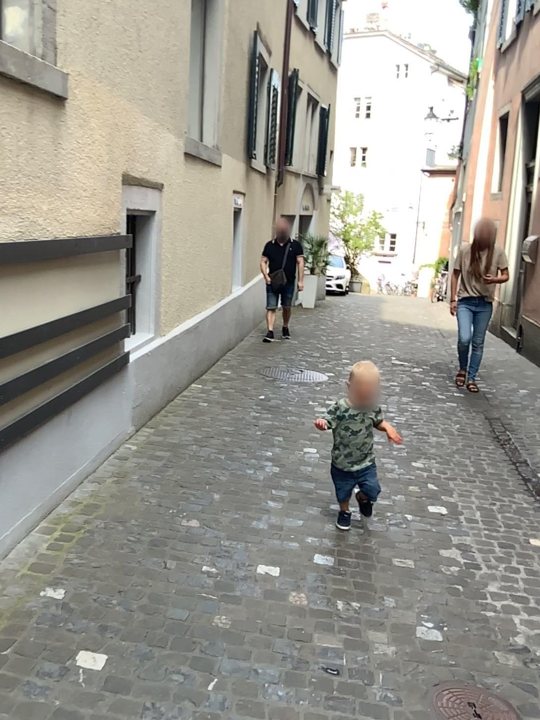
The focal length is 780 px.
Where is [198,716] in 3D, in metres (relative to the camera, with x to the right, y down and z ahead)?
(-0.21, 1.04, 2.29)

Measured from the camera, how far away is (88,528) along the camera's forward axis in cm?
352

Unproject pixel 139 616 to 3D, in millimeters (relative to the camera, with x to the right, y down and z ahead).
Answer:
(-467, 921, 2811)

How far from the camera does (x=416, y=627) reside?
9.92 feet

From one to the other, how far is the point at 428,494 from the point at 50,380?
226 centimetres

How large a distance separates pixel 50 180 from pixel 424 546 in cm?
242

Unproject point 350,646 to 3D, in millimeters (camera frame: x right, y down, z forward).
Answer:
(285, 1019, 2814)

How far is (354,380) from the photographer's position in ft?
12.5

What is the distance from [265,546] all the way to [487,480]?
189cm

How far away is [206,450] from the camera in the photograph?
4945mm

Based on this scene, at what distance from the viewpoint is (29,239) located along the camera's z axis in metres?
3.20

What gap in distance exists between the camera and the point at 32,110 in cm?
315

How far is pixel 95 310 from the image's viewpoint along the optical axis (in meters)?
4.14

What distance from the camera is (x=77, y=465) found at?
3.88 meters

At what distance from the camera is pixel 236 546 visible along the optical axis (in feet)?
11.6
